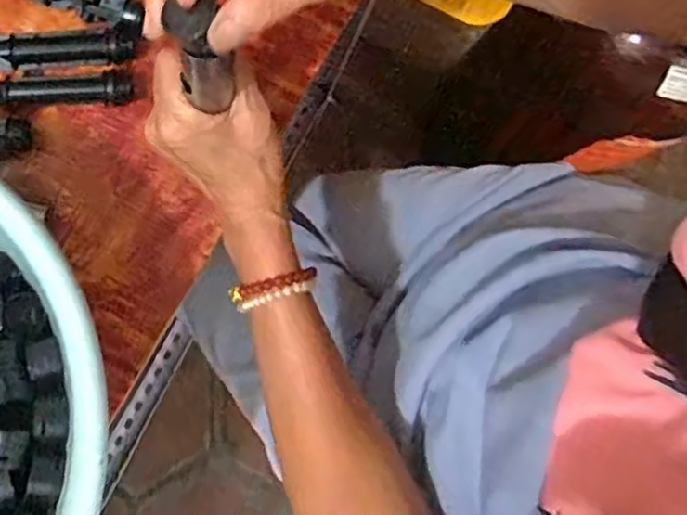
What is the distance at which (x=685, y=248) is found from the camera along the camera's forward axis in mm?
312

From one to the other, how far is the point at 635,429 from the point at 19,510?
0.266 m

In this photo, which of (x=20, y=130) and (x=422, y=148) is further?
(x=422, y=148)

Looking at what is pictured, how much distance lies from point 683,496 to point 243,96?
244 millimetres

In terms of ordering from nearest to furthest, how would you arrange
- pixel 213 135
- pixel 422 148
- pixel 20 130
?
pixel 213 135, pixel 20 130, pixel 422 148

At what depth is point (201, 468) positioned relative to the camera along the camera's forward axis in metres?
1.058

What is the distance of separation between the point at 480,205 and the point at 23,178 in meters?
0.339

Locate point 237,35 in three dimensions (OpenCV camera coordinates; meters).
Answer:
(-0.043, -0.091, 0.272)

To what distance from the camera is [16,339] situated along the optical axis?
0.358 meters

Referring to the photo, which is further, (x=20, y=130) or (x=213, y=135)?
(x=20, y=130)

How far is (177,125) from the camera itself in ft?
1.166

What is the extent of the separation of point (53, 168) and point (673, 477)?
346 millimetres

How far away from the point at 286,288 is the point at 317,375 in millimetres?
48

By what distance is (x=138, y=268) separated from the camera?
0.428 metres

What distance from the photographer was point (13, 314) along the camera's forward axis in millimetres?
364

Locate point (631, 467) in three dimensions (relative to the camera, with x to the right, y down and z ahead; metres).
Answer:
(0.093, 0.067, 0.281)

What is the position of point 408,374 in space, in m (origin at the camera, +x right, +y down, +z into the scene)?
(0.032, 0.064, 0.443)

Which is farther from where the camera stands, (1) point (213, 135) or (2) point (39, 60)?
(2) point (39, 60)

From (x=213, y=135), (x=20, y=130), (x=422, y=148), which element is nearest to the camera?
(x=213, y=135)

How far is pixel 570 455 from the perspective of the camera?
29.2cm

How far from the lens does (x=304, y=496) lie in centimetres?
37.9

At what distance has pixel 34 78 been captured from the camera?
406mm

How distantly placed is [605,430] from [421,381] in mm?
150
